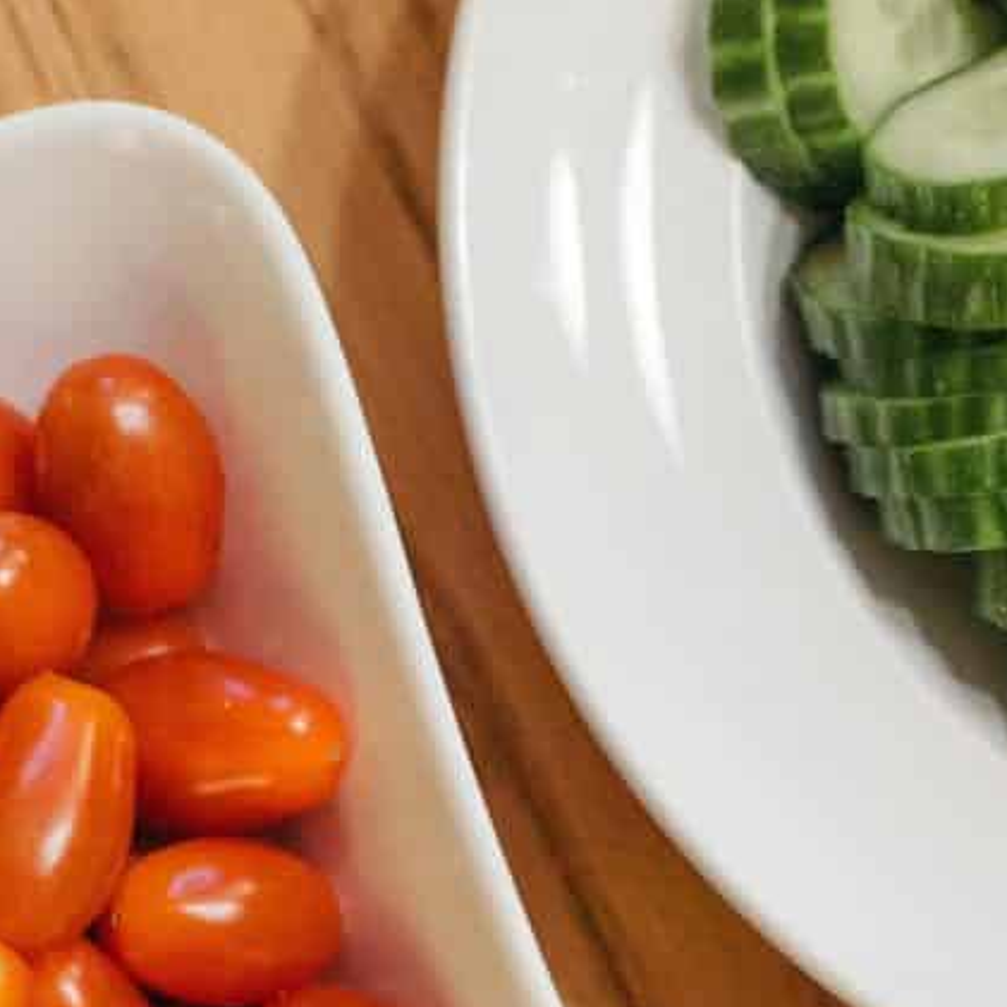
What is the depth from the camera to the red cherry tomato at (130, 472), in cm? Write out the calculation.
Edge pixels: (130, 356), (130, 621)
True span across the view ~ 3.0 cm
Apparent span = 621 - 356 = 265 px
Focal length ~ 5320 px
Distance from the camera = focal length * true span / apparent span = 5320 * 3.0 / 265 = 60.2 cm
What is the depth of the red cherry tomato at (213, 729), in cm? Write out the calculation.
Edge pixels: (135, 741), (348, 741)
True span across the view ~ 2.4 cm
Apparent span = 348 - 135 = 213 px
Distance from the camera = focal length * true span / apparent span = 5320 * 2.4 / 213 = 59.9 cm
